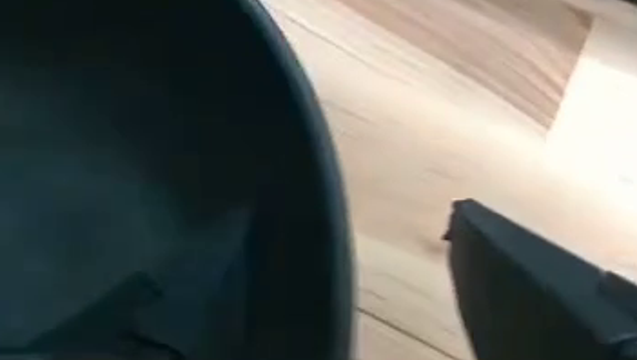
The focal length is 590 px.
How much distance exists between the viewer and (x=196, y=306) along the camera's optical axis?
2.65 inches

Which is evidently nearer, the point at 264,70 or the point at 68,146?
the point at 264,70

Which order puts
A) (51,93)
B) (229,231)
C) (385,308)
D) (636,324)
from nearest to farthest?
(636,324), (229,231), (51,93), (385,308)

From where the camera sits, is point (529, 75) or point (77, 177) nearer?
point (77, 177)

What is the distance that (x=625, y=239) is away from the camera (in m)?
0.159

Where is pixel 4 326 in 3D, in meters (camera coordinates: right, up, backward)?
(-0.071, -0.033, -0.135)

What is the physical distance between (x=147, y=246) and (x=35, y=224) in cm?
2.8

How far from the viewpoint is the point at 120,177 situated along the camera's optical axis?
0.135 metres

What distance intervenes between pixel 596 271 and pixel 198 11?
75 millimetres

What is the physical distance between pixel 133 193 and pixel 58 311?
0.105ft

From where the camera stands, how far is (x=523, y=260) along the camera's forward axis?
8.2 centimetres

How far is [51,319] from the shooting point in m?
0.137

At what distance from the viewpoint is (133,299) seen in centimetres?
6.9

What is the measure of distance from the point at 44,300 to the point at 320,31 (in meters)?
0.102

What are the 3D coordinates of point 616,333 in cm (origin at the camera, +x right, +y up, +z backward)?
(3.1, -1.6, -6.4)

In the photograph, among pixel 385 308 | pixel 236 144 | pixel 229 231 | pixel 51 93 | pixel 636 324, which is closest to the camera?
pixel 636 324

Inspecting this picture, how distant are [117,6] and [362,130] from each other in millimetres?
77

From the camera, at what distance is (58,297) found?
0.447 ft

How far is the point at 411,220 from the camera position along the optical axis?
16.1 centimetres

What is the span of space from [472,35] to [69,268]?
0.410 ft

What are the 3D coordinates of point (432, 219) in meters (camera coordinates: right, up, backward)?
(0.031, -0.010, -0.161)

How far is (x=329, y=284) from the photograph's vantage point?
8.6 cm

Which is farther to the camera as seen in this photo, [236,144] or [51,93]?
[51,93]
